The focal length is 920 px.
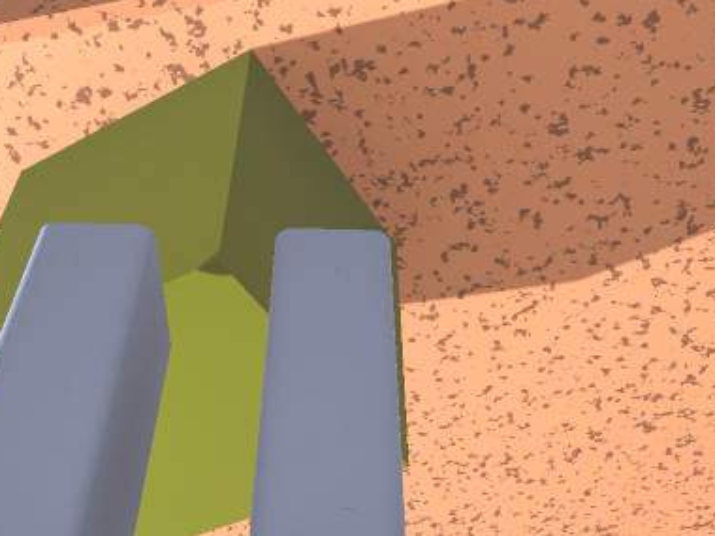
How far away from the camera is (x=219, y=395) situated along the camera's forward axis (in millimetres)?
110

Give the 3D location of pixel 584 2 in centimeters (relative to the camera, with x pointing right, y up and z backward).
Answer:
(3.0, 3.5, -12.1)

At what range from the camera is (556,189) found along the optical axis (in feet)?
0.467

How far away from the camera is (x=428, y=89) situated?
130 mm

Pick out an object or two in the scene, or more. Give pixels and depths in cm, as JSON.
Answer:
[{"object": "cube", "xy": [217, 258], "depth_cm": 9.5}]

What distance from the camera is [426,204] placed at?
0.474 feet

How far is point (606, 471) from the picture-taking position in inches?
7.68

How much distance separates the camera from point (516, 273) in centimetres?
15.5

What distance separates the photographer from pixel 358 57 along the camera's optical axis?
126 mm

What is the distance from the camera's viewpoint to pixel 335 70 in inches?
5.02
